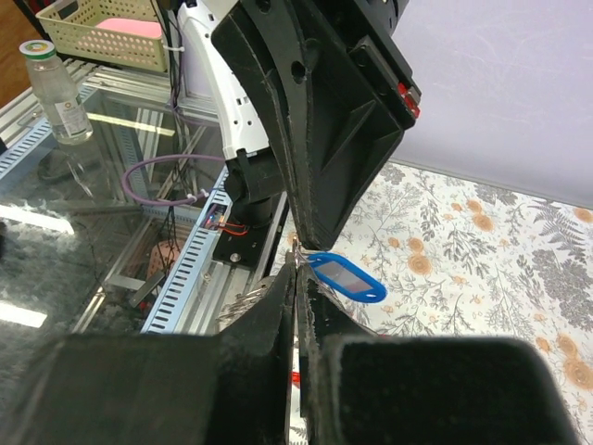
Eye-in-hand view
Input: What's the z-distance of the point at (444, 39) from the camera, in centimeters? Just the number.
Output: 62.5
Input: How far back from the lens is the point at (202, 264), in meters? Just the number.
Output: 0.544
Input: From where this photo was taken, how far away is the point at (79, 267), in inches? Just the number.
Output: 20.3
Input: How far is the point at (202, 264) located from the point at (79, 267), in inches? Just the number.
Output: 6.8
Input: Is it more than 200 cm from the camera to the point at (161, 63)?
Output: No
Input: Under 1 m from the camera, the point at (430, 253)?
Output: Yes
